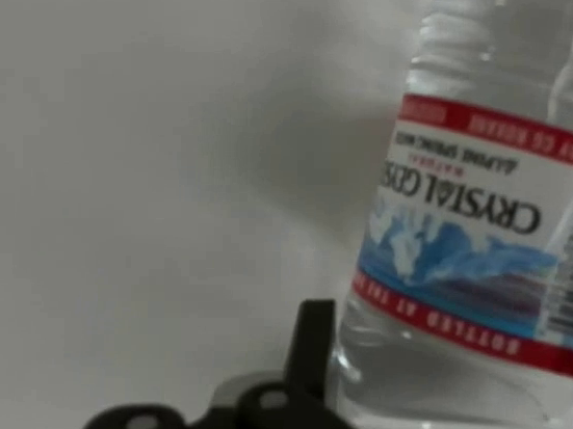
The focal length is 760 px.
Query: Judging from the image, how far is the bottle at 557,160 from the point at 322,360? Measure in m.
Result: approx 0.052 m
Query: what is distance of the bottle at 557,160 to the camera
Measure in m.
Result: The bottle at 557,160 sits about 0.121 m away.
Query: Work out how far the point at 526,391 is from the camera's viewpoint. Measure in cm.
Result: That's 12.6 cm.
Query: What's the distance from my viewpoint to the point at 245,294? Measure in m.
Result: Its depth is about 0.188 m.
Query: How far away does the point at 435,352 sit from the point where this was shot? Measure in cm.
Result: 13.0 cm from the camera.
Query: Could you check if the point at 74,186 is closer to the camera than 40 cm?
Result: yes
